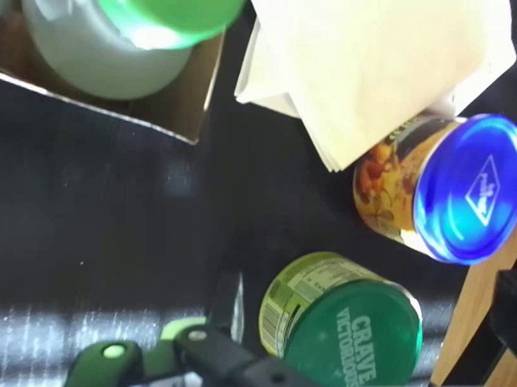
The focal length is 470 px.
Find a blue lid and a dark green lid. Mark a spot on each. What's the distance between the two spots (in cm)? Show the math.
Blue lid: at (472, 189), depth ≈ 26.8 cm
Dark green lid: at (353, 337), depth ≈ 25.8 cm
Gap across the image ≈ 10.8 cm
Depth gap = 26.8 - 25.8 = 1.0 cm
Straight-line distance = √(gap across the image² + depth gap²) = √(10.8² + 1.0²) = 10.8 cm
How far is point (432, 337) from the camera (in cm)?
39.2
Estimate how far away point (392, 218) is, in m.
0.279
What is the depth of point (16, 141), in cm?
21.7
